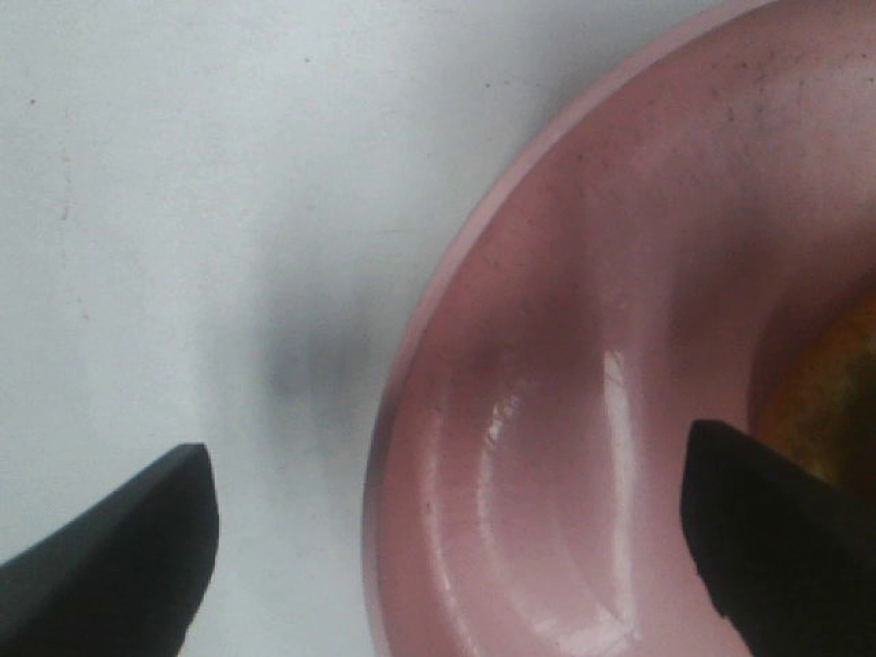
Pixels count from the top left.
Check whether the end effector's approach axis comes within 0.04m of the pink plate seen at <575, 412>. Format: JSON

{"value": true}

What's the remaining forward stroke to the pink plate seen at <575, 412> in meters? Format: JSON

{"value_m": 0.027}

